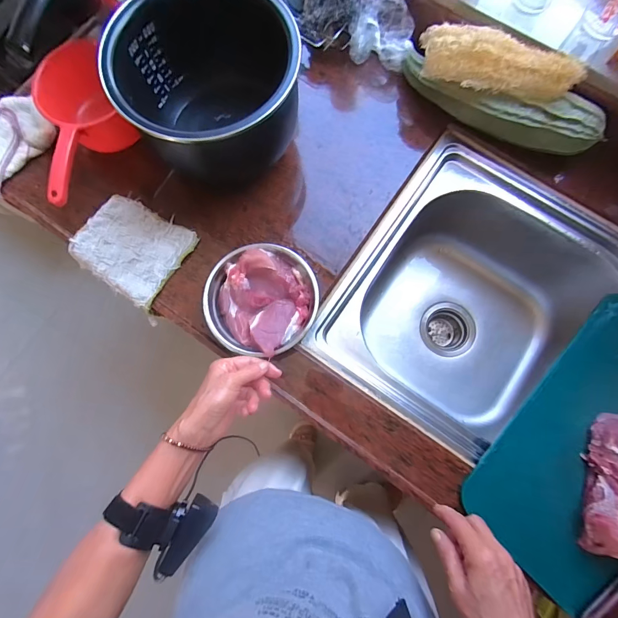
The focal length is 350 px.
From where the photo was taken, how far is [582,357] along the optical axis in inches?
19.61

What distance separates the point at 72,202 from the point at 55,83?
0.165 metres

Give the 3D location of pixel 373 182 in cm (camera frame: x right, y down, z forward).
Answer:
(10.0, -19.6, 53.7)

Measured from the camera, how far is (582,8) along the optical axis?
1.576ft

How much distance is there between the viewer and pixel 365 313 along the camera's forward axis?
69.4 centimetres

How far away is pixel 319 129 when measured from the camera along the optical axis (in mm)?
547

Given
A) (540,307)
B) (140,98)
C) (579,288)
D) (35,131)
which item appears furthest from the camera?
(540,307)

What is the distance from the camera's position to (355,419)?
18.33 inches

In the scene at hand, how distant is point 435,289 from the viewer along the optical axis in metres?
0.727

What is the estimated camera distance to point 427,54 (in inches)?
18.85

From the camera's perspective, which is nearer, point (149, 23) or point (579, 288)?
point (149, 23)

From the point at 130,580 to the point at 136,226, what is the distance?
0.430 metres

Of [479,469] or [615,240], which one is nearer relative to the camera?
[479,469]

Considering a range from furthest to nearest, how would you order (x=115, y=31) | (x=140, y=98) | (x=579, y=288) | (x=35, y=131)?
1. (x=579, y=288)
2. (x=35, y=131)
3. (x=140, y=98)
4. (x=115, y=31)

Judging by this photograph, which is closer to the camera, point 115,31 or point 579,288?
point 115,31

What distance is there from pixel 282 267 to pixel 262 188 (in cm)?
14.8

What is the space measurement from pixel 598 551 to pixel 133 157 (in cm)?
83.6

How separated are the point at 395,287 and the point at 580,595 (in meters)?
0.508

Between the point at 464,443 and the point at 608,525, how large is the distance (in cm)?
16.4

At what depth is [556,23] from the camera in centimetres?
51.0

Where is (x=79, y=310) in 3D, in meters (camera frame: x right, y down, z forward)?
(-0.986, 0.008, 1.488)

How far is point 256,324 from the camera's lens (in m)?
0.443

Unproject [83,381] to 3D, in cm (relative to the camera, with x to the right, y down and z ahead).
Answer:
(-107.1, 34.1, 164.1)
